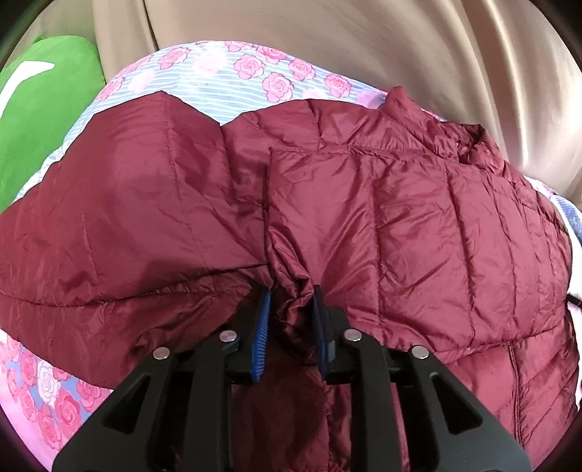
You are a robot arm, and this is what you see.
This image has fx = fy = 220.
**Quick one: depth of the maroon quilted puffer jacket at pixel [400, 225] in centimetres? Digits only.**
13.6

**Would the flowered bedsheet at pixel [218, 83] be farther from the viewpoint than pixel [267, 204]? (Y/N)**
Y

**What's the distance from my viewpoint to pixel [325, 60] in centimetres? Digits only.**
17.7

**What's the camera's distance to pixel [329, 184] in centimetres? Digits only.**
13.7

**Pixel [267, 141] or pixel [366, 296], farther from camera?**
pixel [267, 141]

**For this image, determine the depth of pixel [217, 55]. Use centimetres. Digits only.**
15.8

**camera to pixel [449, 257] distance pls
Use centimetres. Digits only.**
13.7

